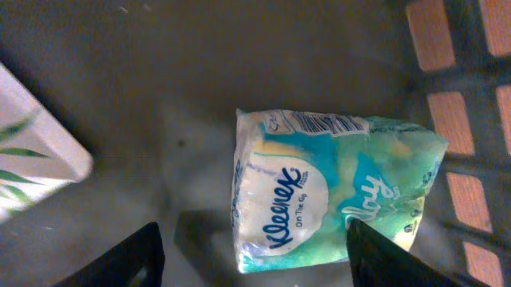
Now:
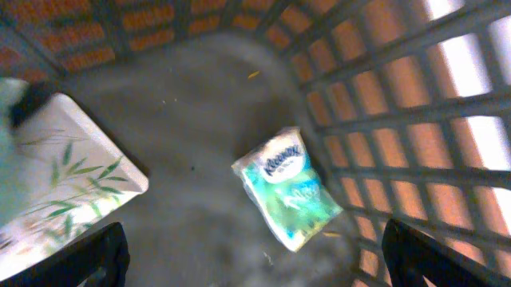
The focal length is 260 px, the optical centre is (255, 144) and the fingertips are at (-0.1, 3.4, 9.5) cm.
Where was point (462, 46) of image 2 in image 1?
out of view
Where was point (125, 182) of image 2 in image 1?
[43, 161]
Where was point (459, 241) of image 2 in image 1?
out of view
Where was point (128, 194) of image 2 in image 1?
[43, 182]
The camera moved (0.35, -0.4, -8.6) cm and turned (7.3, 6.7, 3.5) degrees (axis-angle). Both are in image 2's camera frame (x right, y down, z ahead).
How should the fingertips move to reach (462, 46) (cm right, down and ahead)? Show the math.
In image 1: out of view, so can't triangulate
Depth ≈ 10.2 cm
Right of the camera = (x - centre x) × depth / focal length = (462 - 255) × 10.2 / 260 = 8.1 cm
Down from the camera = (y - centre y) × depth / focal length = (46 - 144) × 10.2 / 260 = -3.8 cm
Offset = (right, down, depth) - fingertips = (8.1, -3.8, 10.2) - (-0.1, 3.4, 9.5) = (8.2, -7.2, 0.7) cm
Between the fingers? no
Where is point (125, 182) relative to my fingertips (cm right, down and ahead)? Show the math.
In image 1: (43, 161)
Lens distortion: small
With the camera's turn undone = (43, 161) rotated by (-7.3, -6.7, -3.5) degrees = (-16, 215)
Disparity in x = -16 - 125 = -141 px
Pixels from centre = -16 - 255 = -271 px
Depth = (focal length × move right - pixels from centre × move ahead) / disparity = (260 × 0.35 - (-271) × (-8.6)) / (-141) = (91 - 2330.6) / (-141) = -2239.6 / (-141) = 15.9 cm
Right of the camera = (x - centre x) × depth / focal length = (125 - 255) × 15.9 / 260 = -8.0 cm
Down from the camera = (y - centre y) × depth / focal length = (182 - 144) × 15.9 / 260 = 2.3 cm
Offset = (right, down, depth) - fingertips = (-8.0, 2.3, 15.9) - (-0.1, 3.4, 9.5) = (-7.9, -1.1, 6.4) cm
Between the fingers? no
